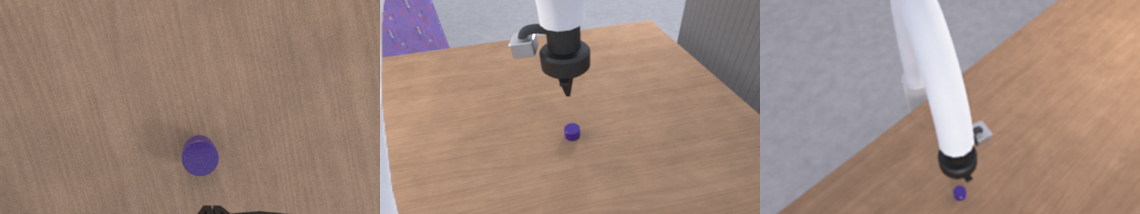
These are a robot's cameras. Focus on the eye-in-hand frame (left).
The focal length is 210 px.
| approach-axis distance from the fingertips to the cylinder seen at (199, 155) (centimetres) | 8 |
